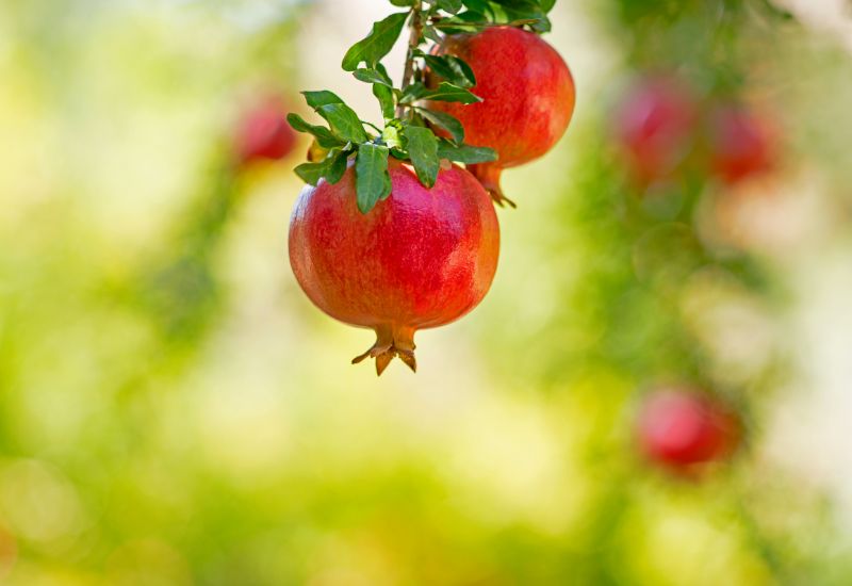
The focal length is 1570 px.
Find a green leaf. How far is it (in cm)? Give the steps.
Position in the image: (445, 94)
Edge pixels: (404, 96), (481, 98)
Apparent size = sqrt((481 - 404)^2 + (98 - 96)^2) = 77 px
Physical size: about 3.1 cm
Distance = focal length * physical size / apparent size = 1570 * 3.1 / 77 = 63.2 cm
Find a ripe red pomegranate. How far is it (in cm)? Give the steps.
Position in the image: (396, 255)
Edge pixels: (292, 265), (498, 244)
Apparent size = sqrt((498 - 292)^2 + (265 - 244)^2) = 207 px
Physical size: about 8.3 cm
Distance = focal length * physical size / apparent size = 1570 * 8.3 / 207 = 63.0 cm
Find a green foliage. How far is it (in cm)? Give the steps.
Position in the image: (375, 43)
Edge pixels: (344, 70), (407, 14)
Apparent size = sqrt((407 - 344)^2 + (70 - 14)^2) = 84 px
Physical size: about 3.5 cm
Distance = focal length * physical size / apparent size = 1570 * 3.5 / 84 = 65.4 cm
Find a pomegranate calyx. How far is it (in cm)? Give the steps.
Position in the image: (391, 348)
Edge pixels: (353, 360), (413, 341)
Apparent size = sqrt((413 - 353)^2 + (360 - 341)^2) = 63 px
Physical size: about 2.7 cm
Distance = focal length * physical size / apparent size = 1570 * 2.7 / 63 = 67.3 cm
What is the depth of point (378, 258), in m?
0.621
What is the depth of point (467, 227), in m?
0.636
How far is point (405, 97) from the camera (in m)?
0.654
